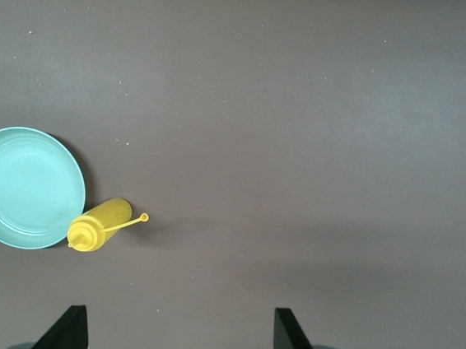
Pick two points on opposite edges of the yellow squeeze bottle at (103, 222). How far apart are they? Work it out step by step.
Actual size ≈ 4.4 cm
Opposite edges: (95, 207), (111, 236)
Size in pixels = √((111 - 95)² + (236 - 207)²) = 33 px
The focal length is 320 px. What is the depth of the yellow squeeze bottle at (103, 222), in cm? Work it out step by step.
Distance from the camera = focal length · actual size / size in pixels = 320 · 4.4 / 33 = 42.7 cm
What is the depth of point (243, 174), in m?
0.52
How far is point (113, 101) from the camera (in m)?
0.50
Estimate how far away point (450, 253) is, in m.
0.53
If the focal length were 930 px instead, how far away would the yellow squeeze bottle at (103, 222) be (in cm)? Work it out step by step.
Distance from the camera = focal length · actual size / size in pixels = 930 · 4.4 / 33 = 124.0 cm
